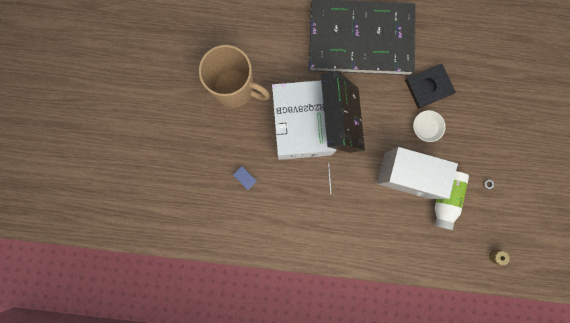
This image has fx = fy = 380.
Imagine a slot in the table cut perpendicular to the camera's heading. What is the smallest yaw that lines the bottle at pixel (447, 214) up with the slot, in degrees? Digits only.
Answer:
75
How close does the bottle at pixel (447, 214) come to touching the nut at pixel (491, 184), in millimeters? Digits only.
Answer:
40
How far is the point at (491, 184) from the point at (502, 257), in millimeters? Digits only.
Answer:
132
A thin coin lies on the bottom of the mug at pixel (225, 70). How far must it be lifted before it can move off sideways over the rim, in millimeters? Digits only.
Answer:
99
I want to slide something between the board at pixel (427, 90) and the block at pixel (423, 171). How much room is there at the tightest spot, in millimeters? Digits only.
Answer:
99
